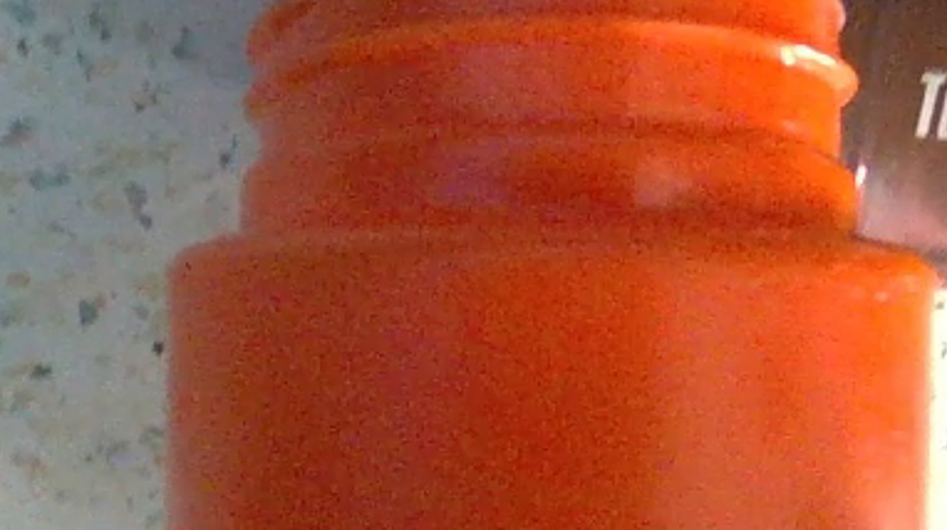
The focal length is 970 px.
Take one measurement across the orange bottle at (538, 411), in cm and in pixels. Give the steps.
Real span ≈ 4.5 cm
Endpoints: (169, 411), (928, 411)
Apparent span = 928 - 169 = 759 px
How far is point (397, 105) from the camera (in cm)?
5.2
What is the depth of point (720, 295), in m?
0.049
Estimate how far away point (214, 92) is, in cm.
10.5
